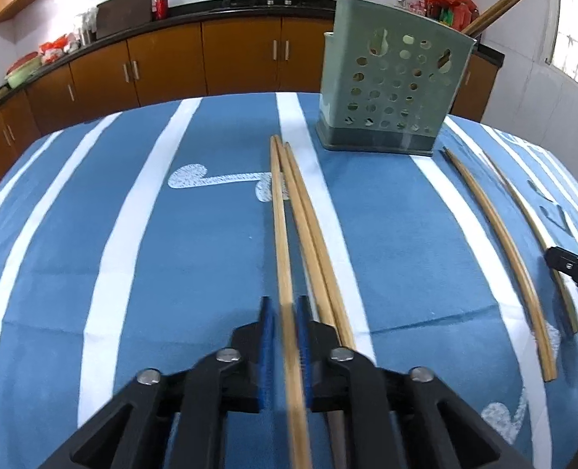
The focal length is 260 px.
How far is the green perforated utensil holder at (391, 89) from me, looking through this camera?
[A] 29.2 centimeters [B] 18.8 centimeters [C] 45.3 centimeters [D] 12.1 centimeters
B
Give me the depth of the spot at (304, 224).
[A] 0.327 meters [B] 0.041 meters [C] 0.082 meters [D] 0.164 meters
D
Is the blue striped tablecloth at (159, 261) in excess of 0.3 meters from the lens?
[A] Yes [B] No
B
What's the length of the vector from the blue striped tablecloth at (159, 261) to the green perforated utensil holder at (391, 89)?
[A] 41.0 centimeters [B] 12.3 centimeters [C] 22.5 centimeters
C
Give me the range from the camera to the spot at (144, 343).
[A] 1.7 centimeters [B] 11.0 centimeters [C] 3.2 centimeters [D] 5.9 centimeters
B
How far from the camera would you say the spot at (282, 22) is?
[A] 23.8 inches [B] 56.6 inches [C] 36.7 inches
C
